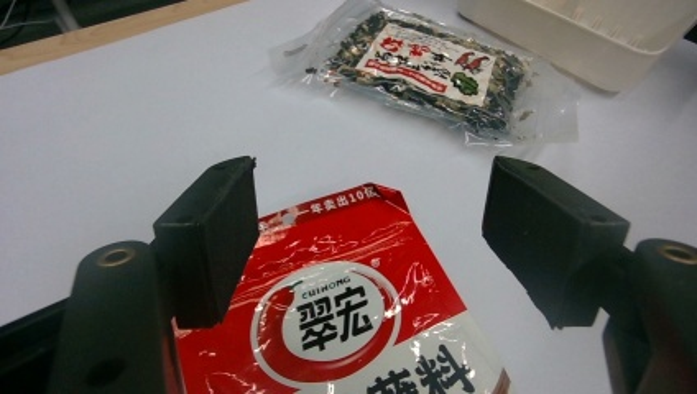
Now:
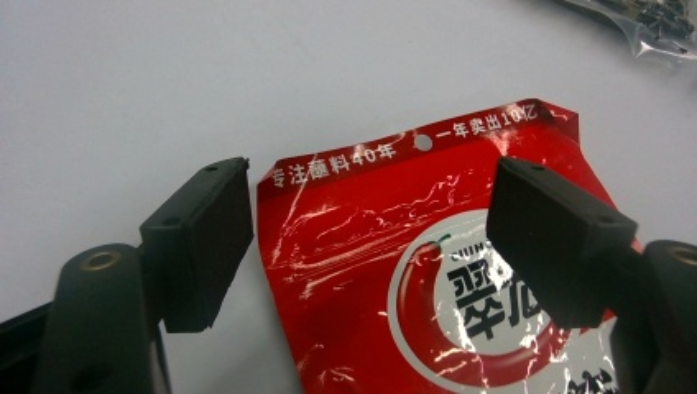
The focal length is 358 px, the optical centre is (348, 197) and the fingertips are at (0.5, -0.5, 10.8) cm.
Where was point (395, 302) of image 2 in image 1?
[256, 327]
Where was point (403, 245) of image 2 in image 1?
[266, 289]
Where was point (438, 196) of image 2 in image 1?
[296, 255]
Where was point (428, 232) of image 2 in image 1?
[285, 279]
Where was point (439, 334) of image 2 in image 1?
[284, 347]
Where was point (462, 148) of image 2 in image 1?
[317, 221]
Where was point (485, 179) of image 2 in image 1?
[334, 241]
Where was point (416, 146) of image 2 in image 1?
[282, 222]
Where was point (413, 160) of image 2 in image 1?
[279, 231]
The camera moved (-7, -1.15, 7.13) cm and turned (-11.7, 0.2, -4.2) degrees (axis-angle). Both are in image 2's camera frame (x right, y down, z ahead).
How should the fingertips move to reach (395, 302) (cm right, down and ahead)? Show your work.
In image 1: (256, 327)
Lens distortion: small
With the camera's turn undone = (256, 327) rotated by (11.7, -0.2, 4.2) degrees = (253, 242)
Shift in x = 253 - 395 = -142 px
Pixels from centre = 253 - 348 = -95 px
Depth = (focal length * move right - pixels from centre * move ahead) / shift = (358 * (-7) - (-95) * 7.13) / (-142) = (-2506 - (-677.35)) / (-142) = -1828.65 / (-142) = 12.9 cm
Right of the camera = (x - centre x) * depth / focal length = (395 - 348) * 12.9 / 358 = 1.7 cm
Down from the camera = (y - centre y) * depth / focal length = (302 - 197) * 12.9 / 358 = 3.8 cm
Offset = (right, down, depth) - fingertips = (1.7, 3.8, 12.9) - (0.5, -0.5, 10.8) = (1.2, 4.3, 2.1) cm
Would closing now pinch that exact spot? no
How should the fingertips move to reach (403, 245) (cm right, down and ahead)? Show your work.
In image 1: (266, 289)
Lens distortion: small
With the camera's turn undone = (266, 289) rotated by (11.7, -0.2, 4.2) degrees = (263, 208)
Shift in x = 263 - 403 = -140 px
Pixels from centre = 263 - 348 = -85 px
Depth = (focal length * move right - pixels from centre * move ahead) / shift = (358 * (-7) - (-85) * 7.13) / (-140) = (-2506 - (-606.05)) / (-140) = -1899.95 / (-140) = 13.6 cm
Right of the camera = (x - centre x) * depth / focal length = (403 - 348) * 13.6 / 358 = 2.1 cm
Down from the camera = (y - centre y) * depth / focal length = (245 - 197) * 13.6 / 358 = 1.8 cm
Offset = (right, down, depth) - fingertips = (2.1, 1.8, 13.6) - (0.5, -0.5, 10.8) = (1.6, 2.3, 2.8) cm
Would closing now pinch that exact spot? no
